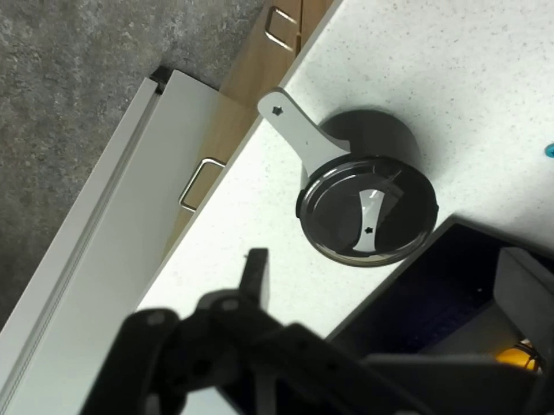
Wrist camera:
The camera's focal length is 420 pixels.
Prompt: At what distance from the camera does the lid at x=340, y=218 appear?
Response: about 337 millimeters

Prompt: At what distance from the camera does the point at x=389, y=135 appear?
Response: about 329 millimeters

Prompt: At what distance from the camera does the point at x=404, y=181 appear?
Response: about 313 millimeters

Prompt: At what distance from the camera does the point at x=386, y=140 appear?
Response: about 320 millimeters

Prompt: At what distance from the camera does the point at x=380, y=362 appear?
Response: about 96 millimeters

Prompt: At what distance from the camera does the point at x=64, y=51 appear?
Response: about 1306 millimeters

